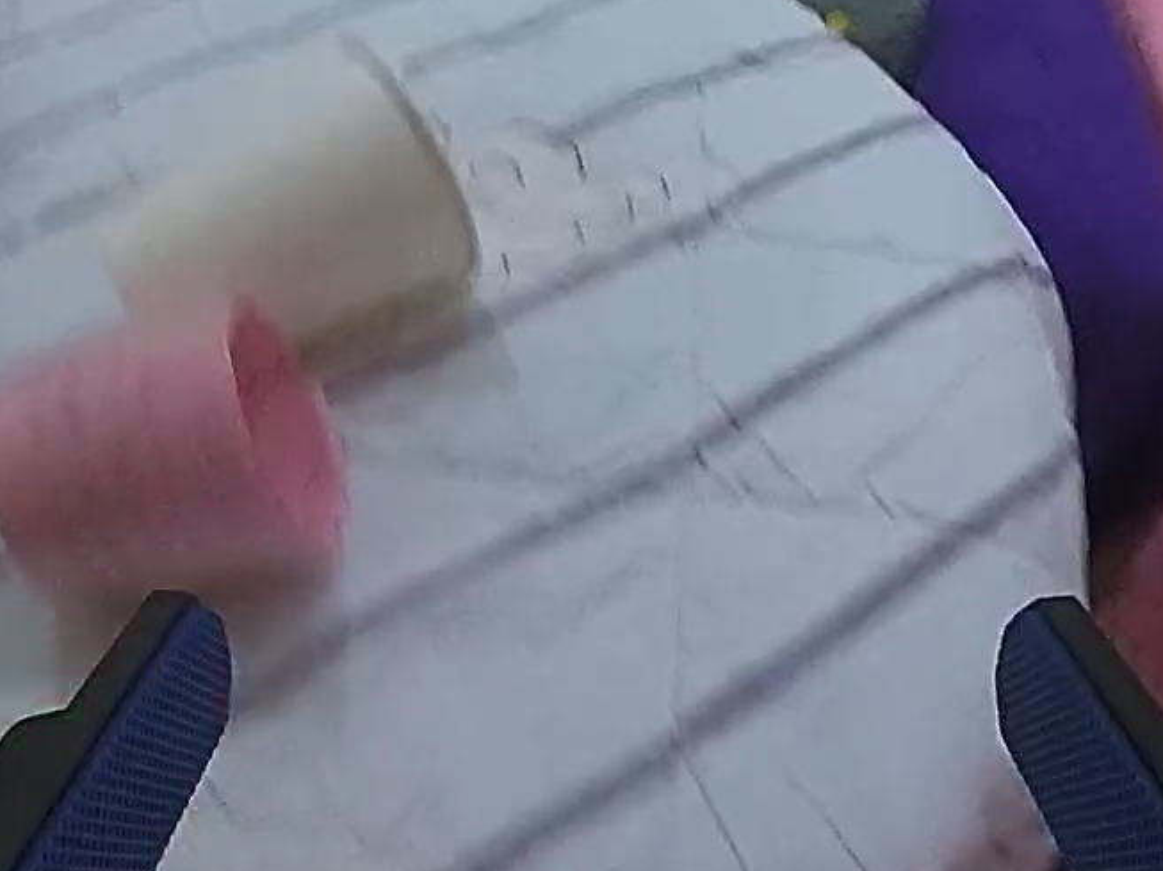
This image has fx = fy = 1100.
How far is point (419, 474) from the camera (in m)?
0.260
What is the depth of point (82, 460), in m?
0.202
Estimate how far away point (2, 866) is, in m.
0.066
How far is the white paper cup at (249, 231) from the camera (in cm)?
27.0
